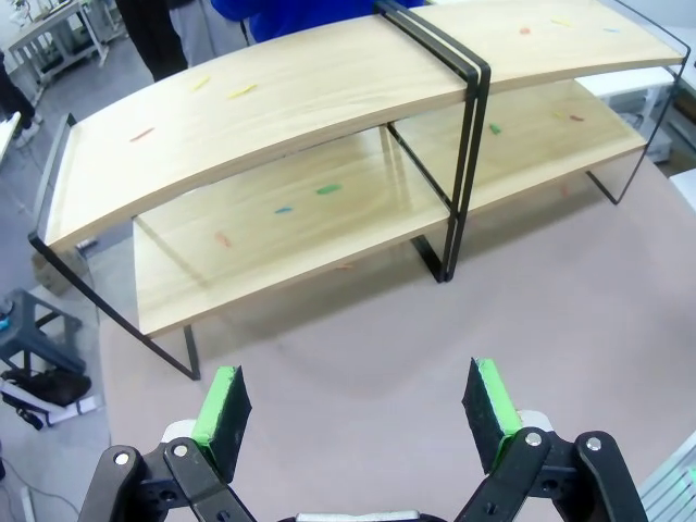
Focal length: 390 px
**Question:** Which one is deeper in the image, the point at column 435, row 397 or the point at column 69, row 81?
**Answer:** The point at column 69, row 81.

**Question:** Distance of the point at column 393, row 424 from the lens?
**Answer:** 493 millimetres.

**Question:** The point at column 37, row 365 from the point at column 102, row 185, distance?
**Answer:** 1727 millimetres.

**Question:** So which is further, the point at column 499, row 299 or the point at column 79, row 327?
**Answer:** The point at column 79, row 327.

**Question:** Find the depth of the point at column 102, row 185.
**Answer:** 295 millimetres.

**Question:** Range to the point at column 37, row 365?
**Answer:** 1388 millimetres.

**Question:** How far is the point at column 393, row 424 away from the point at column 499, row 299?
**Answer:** 246 millimetres.

